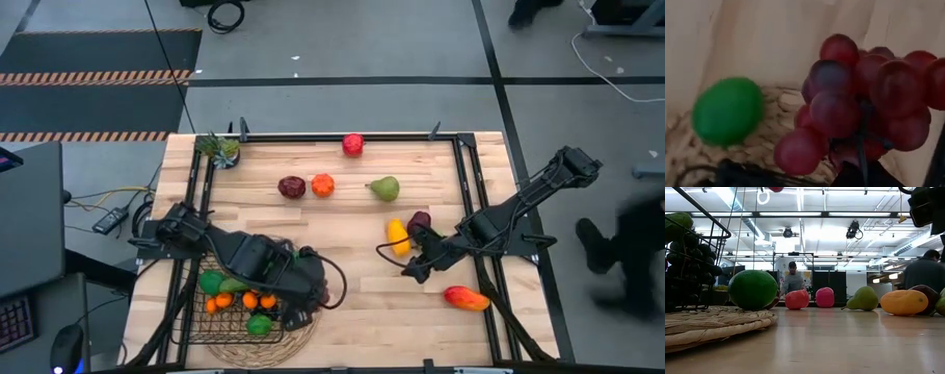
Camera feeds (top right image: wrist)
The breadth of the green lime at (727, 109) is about 8.2 cm.
